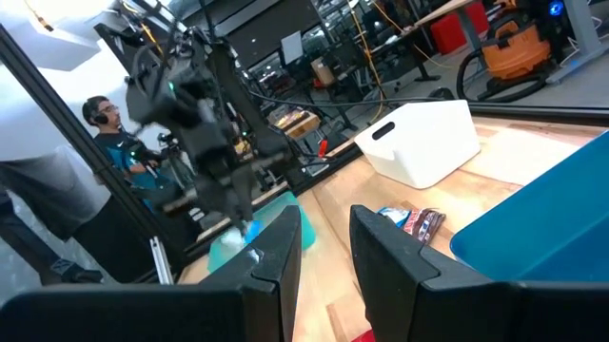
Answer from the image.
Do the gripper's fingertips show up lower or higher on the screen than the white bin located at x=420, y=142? lower
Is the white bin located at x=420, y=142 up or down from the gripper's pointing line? down
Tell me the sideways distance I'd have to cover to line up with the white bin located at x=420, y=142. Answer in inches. 6.2 inches to the right
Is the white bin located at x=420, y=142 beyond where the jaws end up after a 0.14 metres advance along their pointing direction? yes
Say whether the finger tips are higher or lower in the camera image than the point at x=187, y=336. higher
